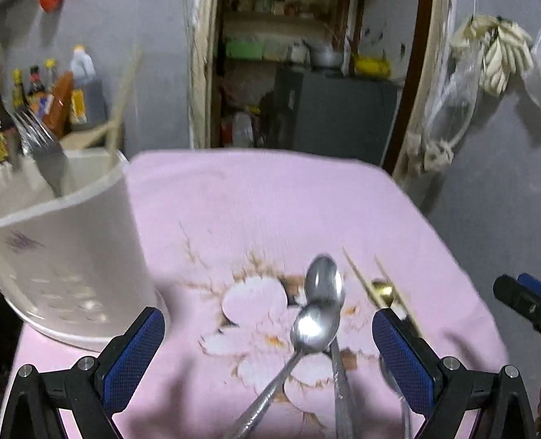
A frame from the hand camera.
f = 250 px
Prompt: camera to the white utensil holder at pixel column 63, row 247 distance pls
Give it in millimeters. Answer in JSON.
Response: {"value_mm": 83}

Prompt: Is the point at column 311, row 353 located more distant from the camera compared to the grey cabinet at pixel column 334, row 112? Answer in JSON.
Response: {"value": false}

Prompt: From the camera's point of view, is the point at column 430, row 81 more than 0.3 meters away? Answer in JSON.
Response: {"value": true}

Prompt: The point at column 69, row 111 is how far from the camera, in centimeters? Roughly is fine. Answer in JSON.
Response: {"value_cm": 47}

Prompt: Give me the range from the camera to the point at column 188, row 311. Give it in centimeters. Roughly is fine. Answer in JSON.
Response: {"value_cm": 18}

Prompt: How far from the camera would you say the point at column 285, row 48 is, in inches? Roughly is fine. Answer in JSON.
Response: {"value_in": 62}

